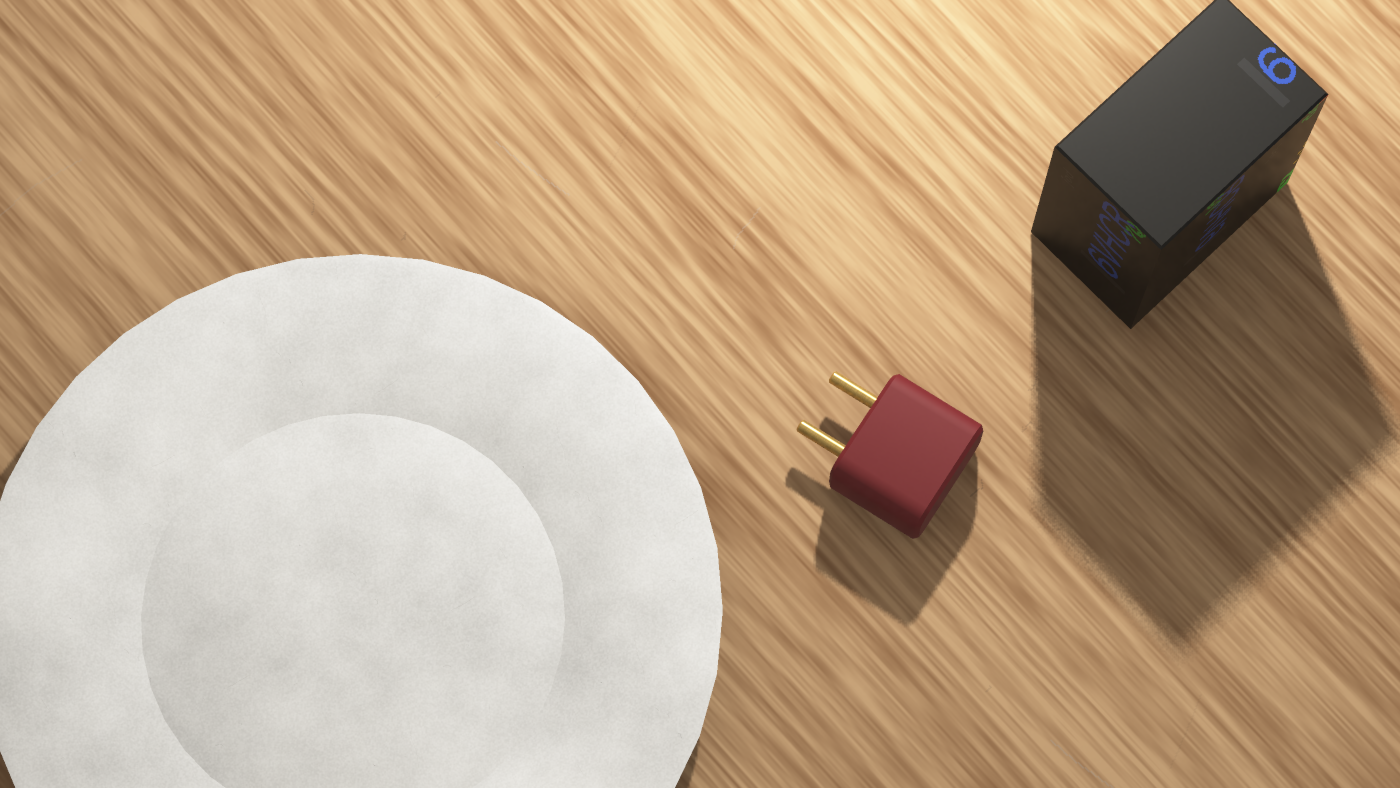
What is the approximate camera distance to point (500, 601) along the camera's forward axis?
3.951 feet

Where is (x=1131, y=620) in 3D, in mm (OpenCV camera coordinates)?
(135, 71, 1208)

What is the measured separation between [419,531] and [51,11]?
0.216 m

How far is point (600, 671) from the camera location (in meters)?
1.194

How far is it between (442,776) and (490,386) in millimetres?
125

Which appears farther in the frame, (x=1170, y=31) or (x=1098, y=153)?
(x=1170, y=31)

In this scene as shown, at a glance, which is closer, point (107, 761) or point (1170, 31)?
point (107, 761)

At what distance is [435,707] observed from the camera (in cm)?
119.5

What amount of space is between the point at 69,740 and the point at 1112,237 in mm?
356

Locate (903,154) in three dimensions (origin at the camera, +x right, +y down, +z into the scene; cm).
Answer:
(6.6, -7.8, 125.1)

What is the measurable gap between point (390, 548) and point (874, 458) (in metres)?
0.155

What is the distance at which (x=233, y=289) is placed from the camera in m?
1.220

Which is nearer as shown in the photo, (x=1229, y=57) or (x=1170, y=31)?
(x=1229, y=57)

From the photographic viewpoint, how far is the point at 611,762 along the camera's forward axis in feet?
3.878

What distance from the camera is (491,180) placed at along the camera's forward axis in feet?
4.092

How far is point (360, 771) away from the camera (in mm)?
1189

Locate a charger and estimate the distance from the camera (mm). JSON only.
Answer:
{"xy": [899, 452], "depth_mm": 1198}

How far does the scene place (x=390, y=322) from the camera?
1221 millimetres
